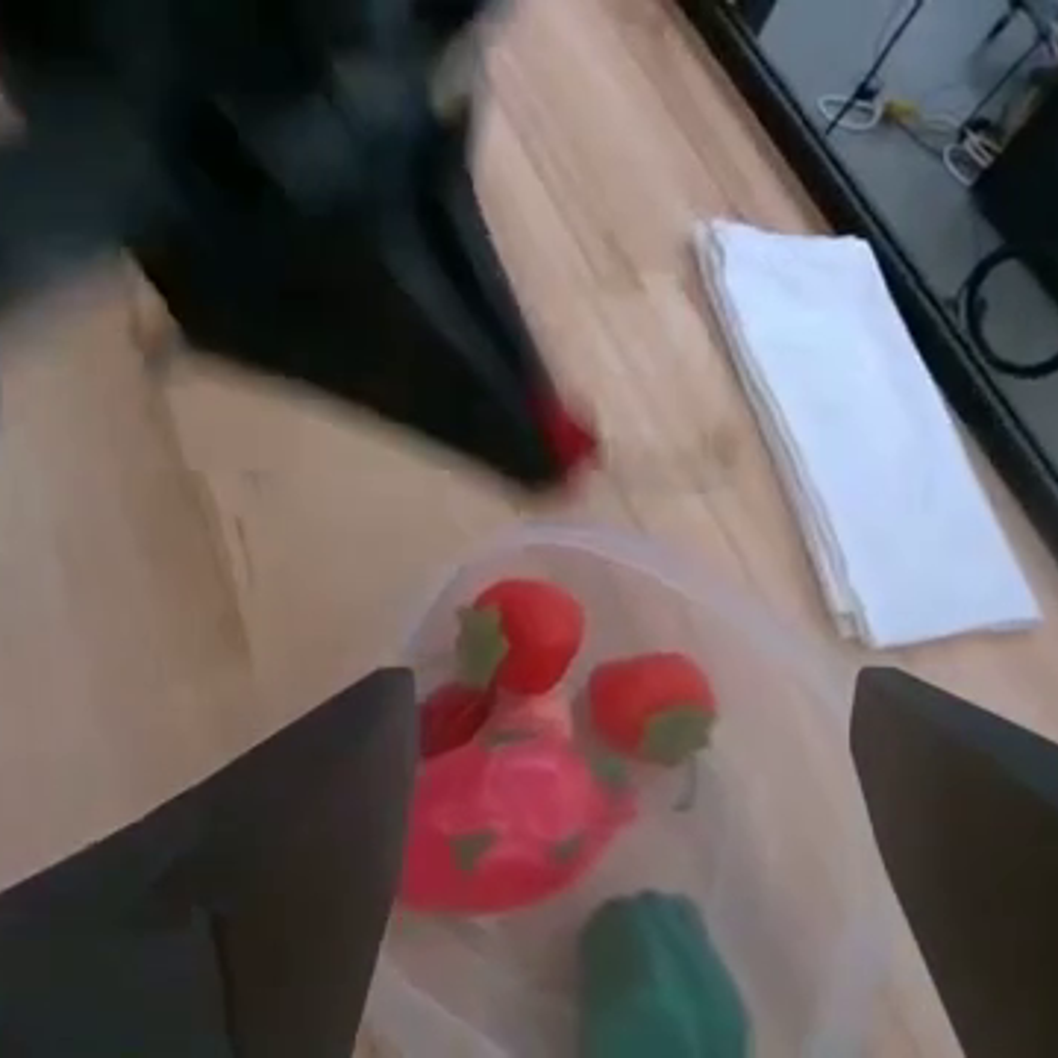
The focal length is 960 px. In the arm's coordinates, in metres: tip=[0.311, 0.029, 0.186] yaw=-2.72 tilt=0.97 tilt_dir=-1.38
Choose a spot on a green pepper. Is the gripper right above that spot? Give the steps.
Green pepper: pixel (662, 1003)
Going straight down, the gripper lands at: (368, 961)
Error right in the picture ~ 0.072 m
Error up in the picture ~ -0.013 m
Picture right, in the arm's axes = (cos(yaw), sin(yaw)) = (cos(-2.72), sin(-2.72)) = (-0.912, -0.409)
Picture up, in the arm's axes = (-sin(yaw), cos(yaw)) = (0.409, -0.912)
Move = error right * picture right + error up * picture up = 0.072 * (-0.912, -0.409) + (-0.013) * (0.409, -0.912) = (-0.071, -0.018) m
New position = tip + move = (0.311, 0.029) + (-0.071, -0.018) = (0.240, 0.011) m
Length of the move = sqrt((-0.071)**2 + (-0.018)**2) = 0.073 m
Lined up (within 0.02 m)? 0.073 >= 0.02, so no
